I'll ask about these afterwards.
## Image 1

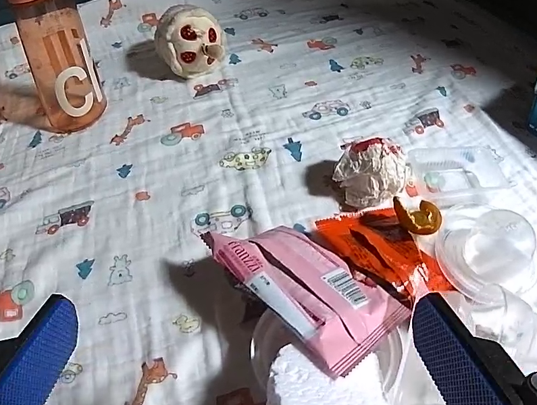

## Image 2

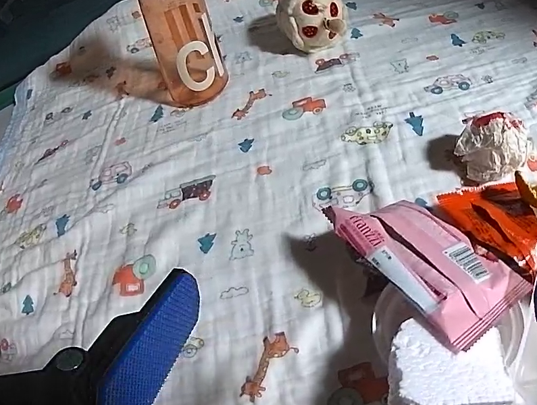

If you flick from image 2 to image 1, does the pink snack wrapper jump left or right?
left
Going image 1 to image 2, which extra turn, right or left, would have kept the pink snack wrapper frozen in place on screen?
right
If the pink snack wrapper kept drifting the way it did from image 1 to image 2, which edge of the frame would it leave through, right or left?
right
